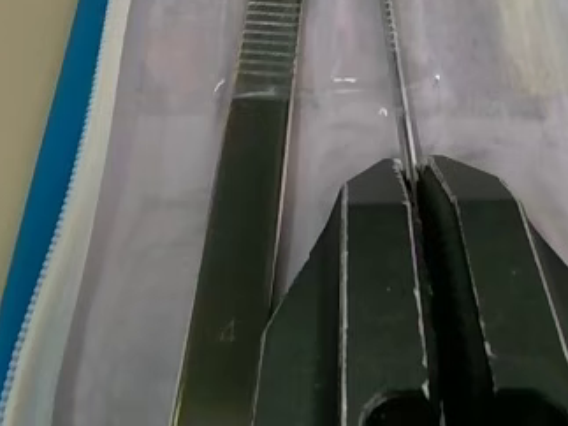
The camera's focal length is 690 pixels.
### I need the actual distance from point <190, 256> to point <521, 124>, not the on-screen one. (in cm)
Somewhere around 5 cm.

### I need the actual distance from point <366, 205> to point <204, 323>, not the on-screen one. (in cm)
Somewhere around 3 cm.

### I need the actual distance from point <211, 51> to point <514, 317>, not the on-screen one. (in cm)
Somewhere around 7 cm.

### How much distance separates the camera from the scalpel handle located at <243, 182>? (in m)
Roughly 0.10 m from the viewpoint.

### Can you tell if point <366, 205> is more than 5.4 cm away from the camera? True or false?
True

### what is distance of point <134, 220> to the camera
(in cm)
I'd estimate 10 cm.

